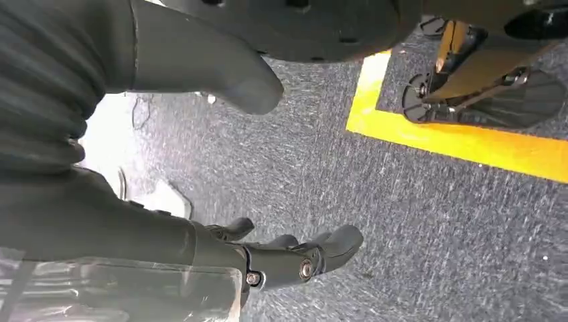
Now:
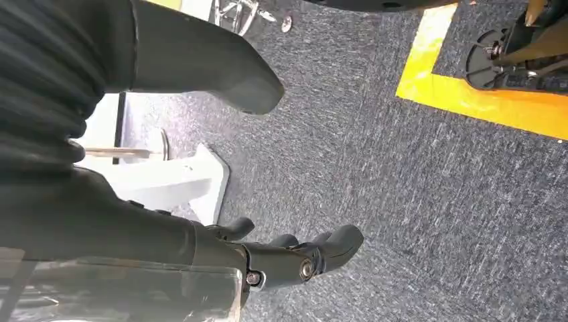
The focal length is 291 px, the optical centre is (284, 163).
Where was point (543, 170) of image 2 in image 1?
[471, 190]
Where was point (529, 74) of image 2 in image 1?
[449, 109]
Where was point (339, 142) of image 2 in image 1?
[298, 174]
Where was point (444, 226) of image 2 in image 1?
[397, 247]
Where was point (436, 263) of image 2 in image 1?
[393, 284]
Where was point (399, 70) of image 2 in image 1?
[348, 107]
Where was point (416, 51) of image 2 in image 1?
[361, 90]
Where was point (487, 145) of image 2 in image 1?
[426, 171]
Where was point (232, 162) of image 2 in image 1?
[194, 198]
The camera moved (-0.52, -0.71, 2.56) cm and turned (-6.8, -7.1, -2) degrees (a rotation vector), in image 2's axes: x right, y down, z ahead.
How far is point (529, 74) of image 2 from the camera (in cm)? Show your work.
In image 1: (449, 109)
Lens distortion: small
Without the rotation = (449, 109) rotated by (6.8, 7.1, 2) degrees = (509, 73)
Disparity in x = 509 - 529 = -20 px
Pixels from centre = 509 - 284 = 225 px
Depth = (focal length · move right - pixels from centre · move ahead) / disparity = (291 · (-0.52) - 225 · 2.56) / (-20) = (-151.32 - 576) / (-20) = -727.32 / (-20) = 36.4 cm
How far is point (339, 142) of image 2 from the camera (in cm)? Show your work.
In image 1: (298, 174)
Lens distortion: small
Without the rotation = (298, 174) rotated by (6.8, 7.1, 2) degrees = (335, 140)
Disparity in x = 335 - 339 = -4 px, too small to triangulate
Depth ≈ 67.5 cm
